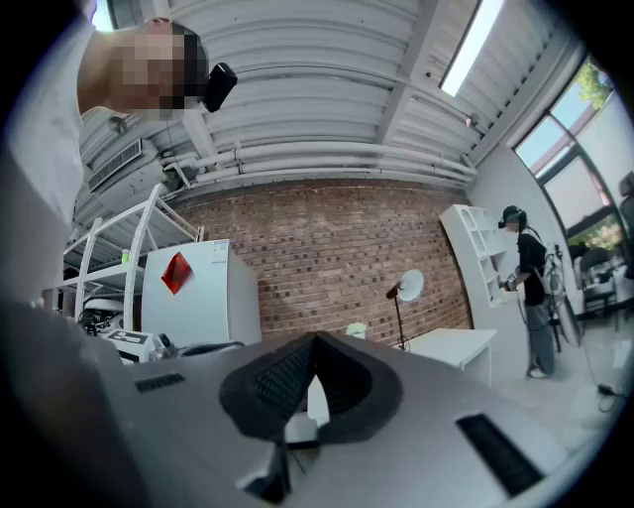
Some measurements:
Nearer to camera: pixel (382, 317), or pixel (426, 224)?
Pixel (382, 317)
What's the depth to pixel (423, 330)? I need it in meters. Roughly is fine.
1.12 m
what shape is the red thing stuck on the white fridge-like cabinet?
roughly a diamond
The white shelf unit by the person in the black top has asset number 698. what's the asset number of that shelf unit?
The shelf unit's asset number is 698.
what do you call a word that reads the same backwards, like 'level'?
It's called a palindrome.
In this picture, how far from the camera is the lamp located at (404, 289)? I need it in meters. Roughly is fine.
0.65 m
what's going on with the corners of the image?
dark, from the fisheye vignette
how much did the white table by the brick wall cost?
can't tell from a photo
